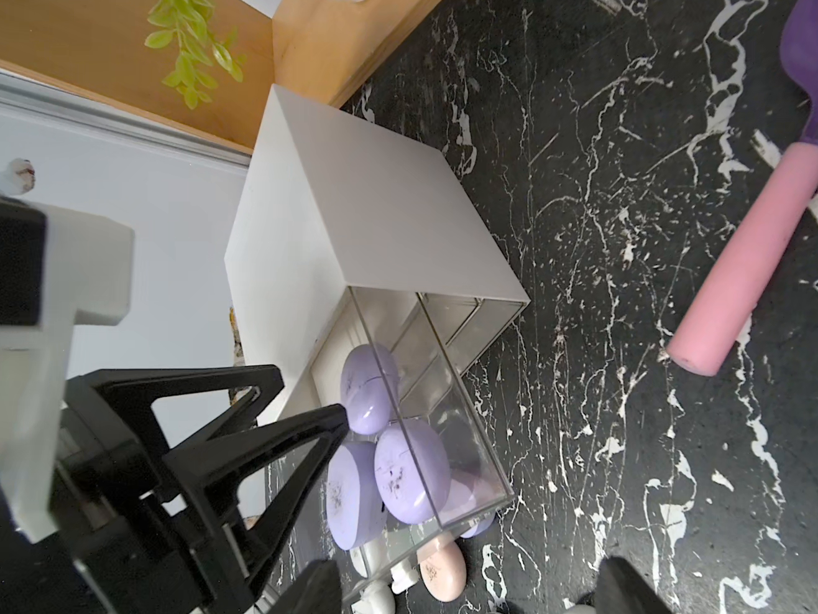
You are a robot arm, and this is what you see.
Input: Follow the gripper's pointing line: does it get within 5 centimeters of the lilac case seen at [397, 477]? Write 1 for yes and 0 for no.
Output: 0
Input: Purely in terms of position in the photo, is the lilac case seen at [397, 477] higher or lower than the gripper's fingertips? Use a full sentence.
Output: In the photo, the lilac case seen at [397, 477] appears higher than the gripper's fingertips.
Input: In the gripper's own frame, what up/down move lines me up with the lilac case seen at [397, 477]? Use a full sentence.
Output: The up/down move of the end effector in its own frame that lines it up with the lilac case seen at [397, 477] is 62 millimeters down.
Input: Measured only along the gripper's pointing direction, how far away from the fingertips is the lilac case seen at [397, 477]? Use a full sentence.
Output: The along-axis distance from the fingertips to the lilac case seen at [397, 477] works out to 95 millimeters.
